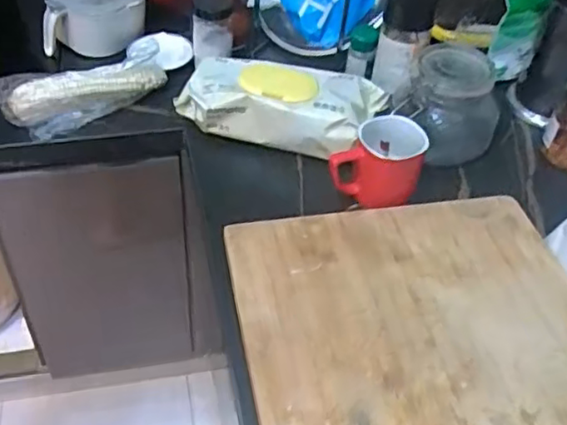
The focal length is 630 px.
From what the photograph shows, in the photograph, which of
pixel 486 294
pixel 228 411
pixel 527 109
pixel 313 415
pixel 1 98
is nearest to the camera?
pixel 313 415

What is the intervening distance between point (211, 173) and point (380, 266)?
0.282 meters

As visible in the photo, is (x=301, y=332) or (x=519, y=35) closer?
(x=301, y=332)

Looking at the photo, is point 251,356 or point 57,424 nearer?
point 251,356

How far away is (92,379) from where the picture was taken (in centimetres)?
136.5

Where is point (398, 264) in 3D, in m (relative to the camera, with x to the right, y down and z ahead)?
(0.116, 0.051, 0.668)

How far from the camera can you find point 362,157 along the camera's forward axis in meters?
0.712

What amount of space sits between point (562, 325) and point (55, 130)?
62.0 cm

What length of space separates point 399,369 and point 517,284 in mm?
167

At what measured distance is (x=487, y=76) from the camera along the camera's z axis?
0.752 m

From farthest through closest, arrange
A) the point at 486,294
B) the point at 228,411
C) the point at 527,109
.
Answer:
the point at 228,411
the point at 527,109
the point at 486,294

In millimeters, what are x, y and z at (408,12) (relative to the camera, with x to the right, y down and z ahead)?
(157, -254, 801)

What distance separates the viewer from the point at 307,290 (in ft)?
2.089

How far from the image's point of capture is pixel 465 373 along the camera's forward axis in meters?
0.592

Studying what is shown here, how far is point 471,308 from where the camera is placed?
2.110ft

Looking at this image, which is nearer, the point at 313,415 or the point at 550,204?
the point at 313,415

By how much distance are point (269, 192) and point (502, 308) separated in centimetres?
31.0

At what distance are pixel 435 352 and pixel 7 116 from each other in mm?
594

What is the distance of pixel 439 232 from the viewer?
27.49 inches

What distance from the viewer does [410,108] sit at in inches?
29.65

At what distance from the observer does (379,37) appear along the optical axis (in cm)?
81.8

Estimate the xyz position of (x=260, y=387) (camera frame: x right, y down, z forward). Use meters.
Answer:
(-0.022, 0.153, 0.571)
